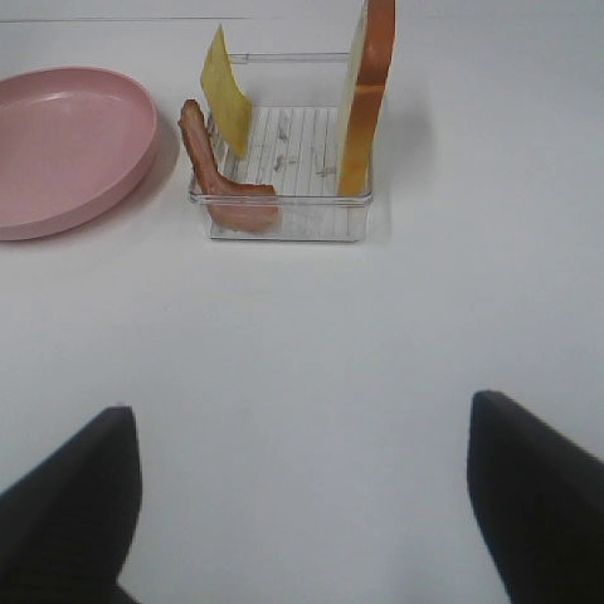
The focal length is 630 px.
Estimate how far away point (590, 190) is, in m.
0.495
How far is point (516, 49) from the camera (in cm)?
62.6
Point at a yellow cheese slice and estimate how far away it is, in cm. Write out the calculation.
Position in the image: (230, 106)
Edges: (209, 48), (247, 152)
Size in pixels = √((247 − 209)² + (152 − 48)²) = 111 px
Actual size ≈ 9.2 cm
Depth = focal length × actual size / size in pixels = 630 × 9.2 / 111 = 52.2 cm
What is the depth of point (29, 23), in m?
0.709
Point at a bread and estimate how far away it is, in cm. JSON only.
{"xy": [373, 44], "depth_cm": 41.0}
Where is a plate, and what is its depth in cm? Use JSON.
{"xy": [34, 154], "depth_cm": 55.1}
